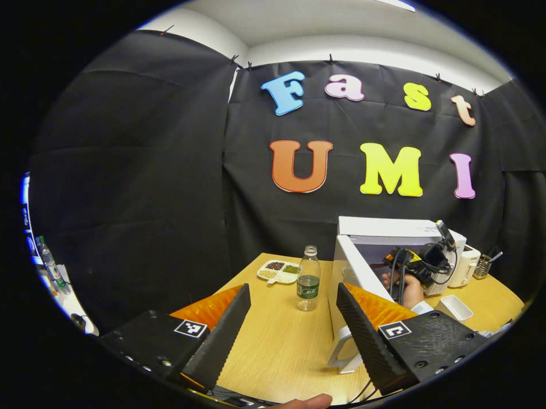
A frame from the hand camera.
The range from the camera to the green label at (x=308, y=279) is 0.392 metres.
Of the pair the boxy white microwave oven at (x=393, y=230) and the spot at (x=293, y=121), the one farther out is the spot at (x=293, y=121).
Looking through the camera, the fine straight grain at (x=279, y=341) is about 0.297 metres away.
Measured from the camera, the spot at (x=285, y=338) is 0.306 metres away.
In the real scene, the spot at (x=373, y=109) and the fine straight grain at (x=279, y=341) are separated by 1.133 metres, point to point.
